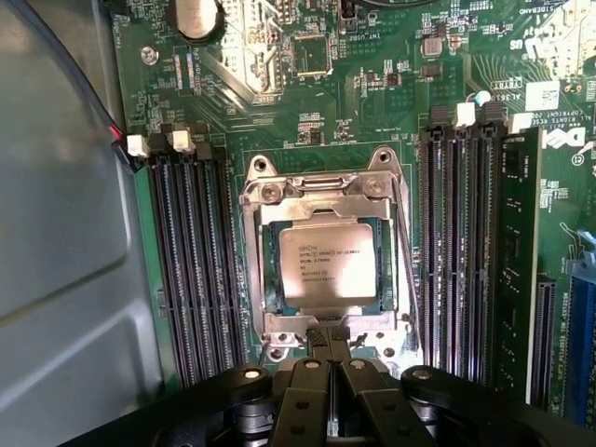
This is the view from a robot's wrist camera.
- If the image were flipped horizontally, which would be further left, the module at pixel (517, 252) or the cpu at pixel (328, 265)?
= the module
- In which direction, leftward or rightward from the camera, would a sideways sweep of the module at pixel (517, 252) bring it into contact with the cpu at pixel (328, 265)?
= leftward
